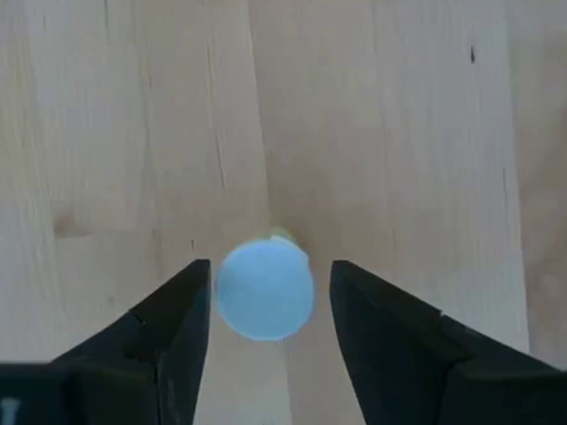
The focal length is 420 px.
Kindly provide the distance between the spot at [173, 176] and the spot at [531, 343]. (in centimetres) 15.6 centimetres
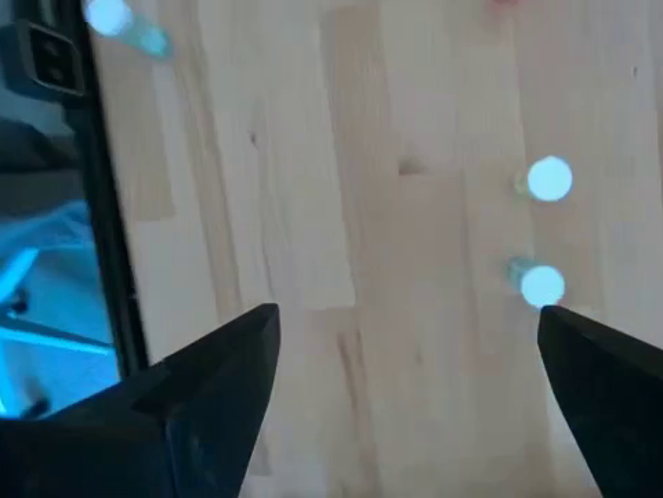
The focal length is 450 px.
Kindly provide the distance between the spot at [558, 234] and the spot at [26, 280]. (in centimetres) 137.8 centimetres
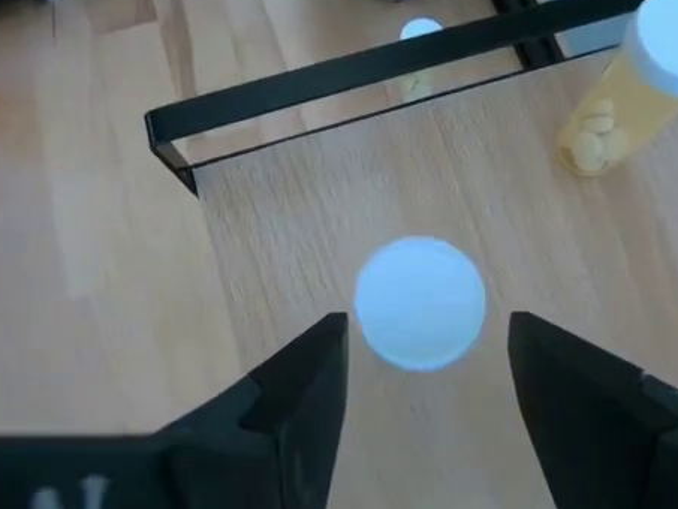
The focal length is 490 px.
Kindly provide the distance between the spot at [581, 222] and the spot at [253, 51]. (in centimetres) 28.2 centimetres
